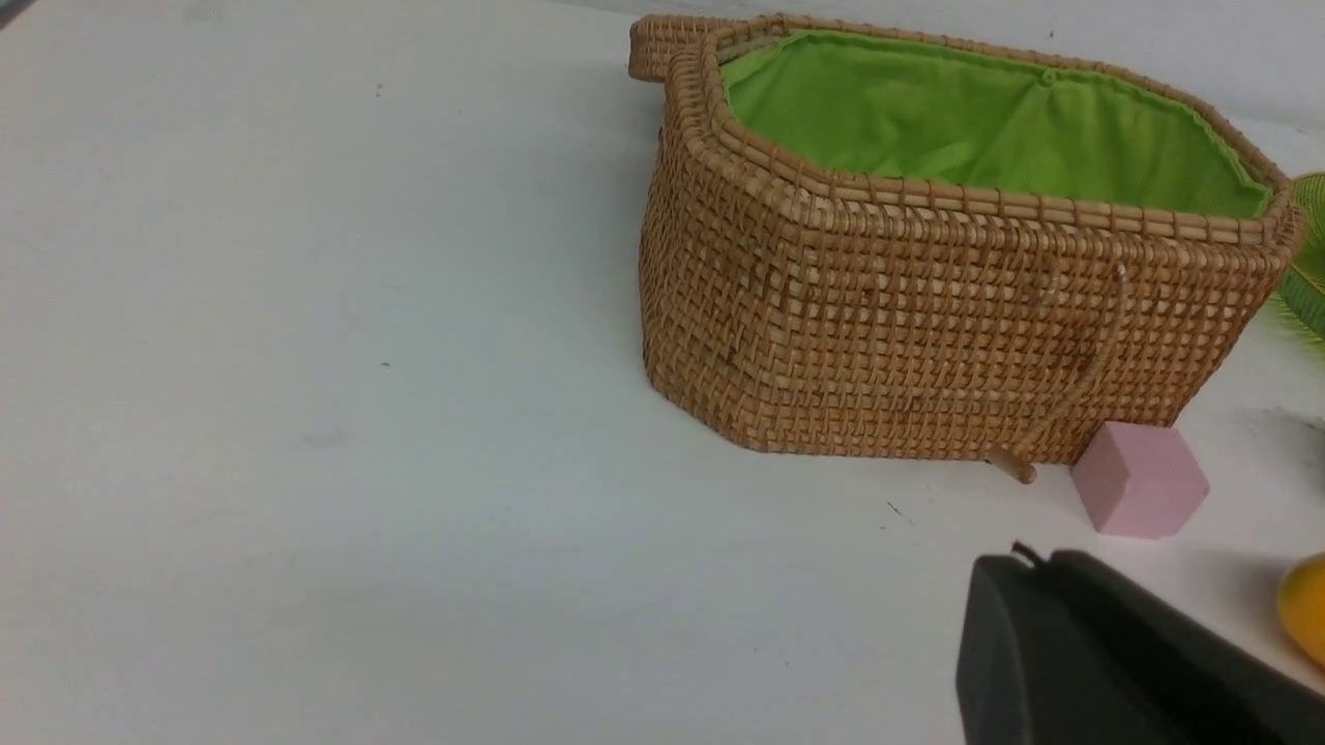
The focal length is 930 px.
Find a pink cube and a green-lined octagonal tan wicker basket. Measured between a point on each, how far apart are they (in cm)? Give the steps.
Pink cube: pixel (1143, 487), depth ≈ 37.9 cm
Green-lined octagonal tan wicker basket: pixel (973, 234), depth ≈ 33.4 cm
Offset across the image ≈ 12.6 cm
Depth offset = 37.9 - 33.4 = 4.5 cm
Distance = sqrt(offset across the image^2 + depth offset^2) = sqrt(12.6^2 + 4.5^2) = 13.4 cm
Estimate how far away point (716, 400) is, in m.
0.39
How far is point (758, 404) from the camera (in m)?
0.38
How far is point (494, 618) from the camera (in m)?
0.32
